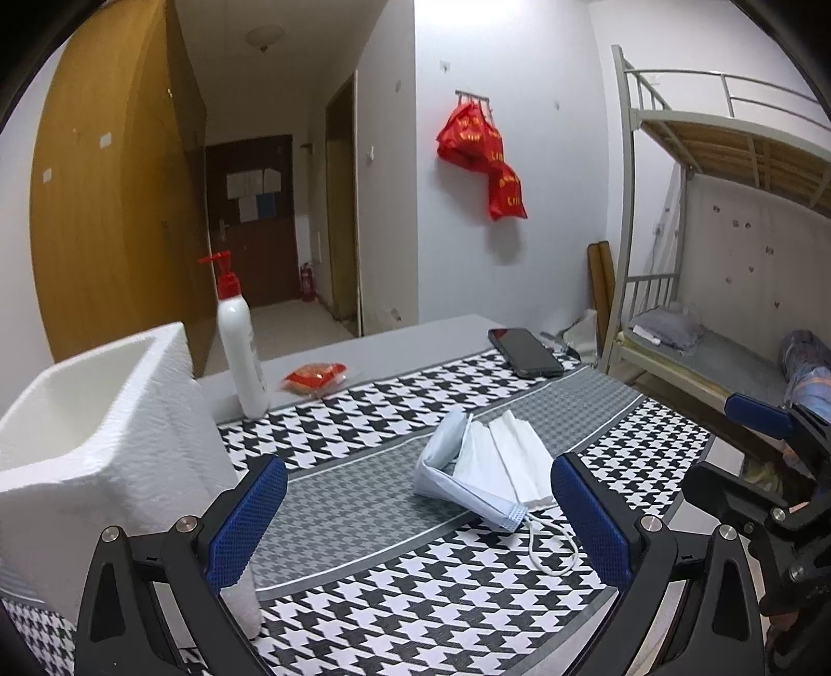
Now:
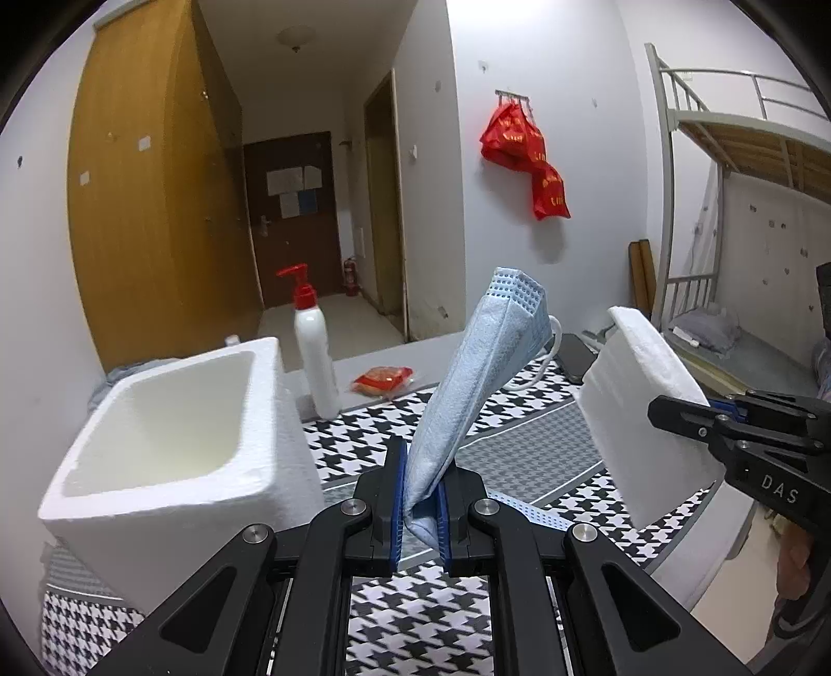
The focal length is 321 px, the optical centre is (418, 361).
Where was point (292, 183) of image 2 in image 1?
[252, 187]
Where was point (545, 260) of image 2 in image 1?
[500, 262]
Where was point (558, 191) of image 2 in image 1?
[514, 191]
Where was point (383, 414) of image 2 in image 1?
[311, 413]
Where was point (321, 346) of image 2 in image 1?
[243, 338]
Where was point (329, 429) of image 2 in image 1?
[254, 429]
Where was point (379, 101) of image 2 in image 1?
[341, 103]
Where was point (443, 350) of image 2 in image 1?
[382, 347]
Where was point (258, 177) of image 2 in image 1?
[219, 179]
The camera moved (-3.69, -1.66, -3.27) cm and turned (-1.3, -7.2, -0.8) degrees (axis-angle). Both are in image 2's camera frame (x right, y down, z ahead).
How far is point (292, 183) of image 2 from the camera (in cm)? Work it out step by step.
In image 1: (252, 187)
Lens distortion: too large to triangulate
Depth by eye: about 307.5 cm
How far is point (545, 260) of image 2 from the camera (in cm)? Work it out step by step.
In image 1: (500, 262)
Lens distortion: too large to triangulate
Depth by eye: about 154.7 cm
